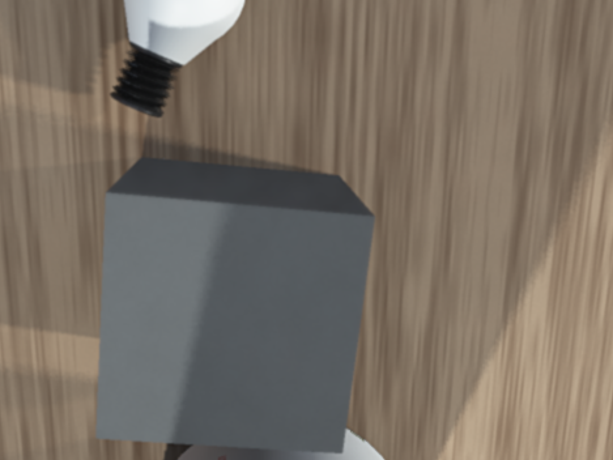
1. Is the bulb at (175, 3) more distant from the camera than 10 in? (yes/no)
No.
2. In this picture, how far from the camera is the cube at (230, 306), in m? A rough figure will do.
0.13 m.
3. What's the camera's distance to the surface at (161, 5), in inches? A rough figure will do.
5 in.
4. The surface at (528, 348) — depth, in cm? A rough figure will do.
18 cm.
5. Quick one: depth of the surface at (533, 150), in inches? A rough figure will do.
7 in.
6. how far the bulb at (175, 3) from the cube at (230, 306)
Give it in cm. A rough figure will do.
6 cm.
